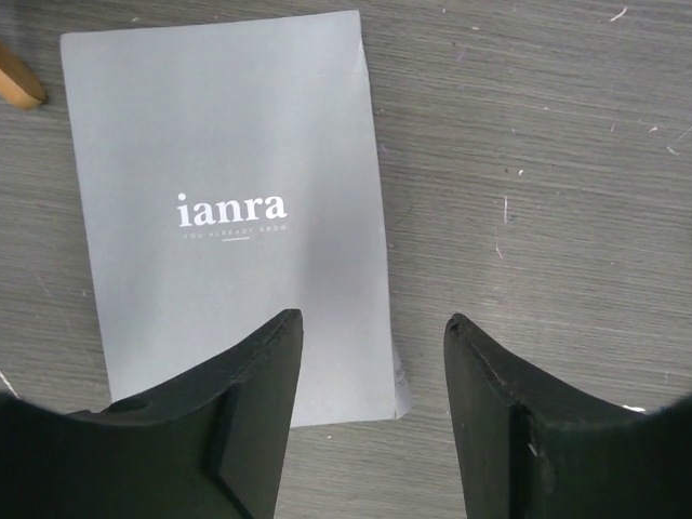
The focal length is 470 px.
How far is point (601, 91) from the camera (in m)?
0.286
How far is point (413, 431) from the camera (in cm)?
29.7
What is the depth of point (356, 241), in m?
0.254
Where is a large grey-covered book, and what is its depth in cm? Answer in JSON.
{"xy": [222, 114], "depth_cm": 24.5}
